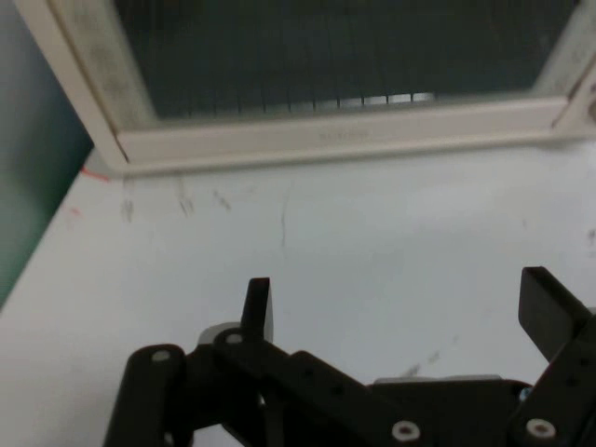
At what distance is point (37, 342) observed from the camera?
1.643 ft

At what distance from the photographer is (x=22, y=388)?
1.584 ft

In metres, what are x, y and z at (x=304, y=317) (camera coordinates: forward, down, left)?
(0.509, 0.086, -0.005)

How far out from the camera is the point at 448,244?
54.0cm

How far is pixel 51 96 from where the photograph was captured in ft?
2.010

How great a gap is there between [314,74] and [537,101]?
22.0 cm

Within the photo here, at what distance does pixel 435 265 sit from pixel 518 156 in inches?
6.11

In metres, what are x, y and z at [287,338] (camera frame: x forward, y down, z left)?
(0.500, 0.103, 0.010)

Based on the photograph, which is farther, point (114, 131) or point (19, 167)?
point (19, 167)

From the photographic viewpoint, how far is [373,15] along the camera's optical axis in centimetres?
63.1

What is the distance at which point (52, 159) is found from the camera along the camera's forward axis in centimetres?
60.8

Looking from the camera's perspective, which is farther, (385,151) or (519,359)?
(385,151)

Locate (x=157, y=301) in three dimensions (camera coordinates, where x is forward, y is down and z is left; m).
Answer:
(0.516, 0.072, 0.129)

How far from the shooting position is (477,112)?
1.709 ft

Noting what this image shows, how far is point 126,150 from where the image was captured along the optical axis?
51.4cm

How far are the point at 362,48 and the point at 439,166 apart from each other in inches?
5.94

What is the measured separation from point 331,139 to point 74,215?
26.2 cm

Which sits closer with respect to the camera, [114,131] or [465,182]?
[114,131]

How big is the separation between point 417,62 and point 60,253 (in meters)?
0.407

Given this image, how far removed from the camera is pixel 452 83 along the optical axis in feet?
1.920

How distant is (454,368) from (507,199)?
0.591 feet
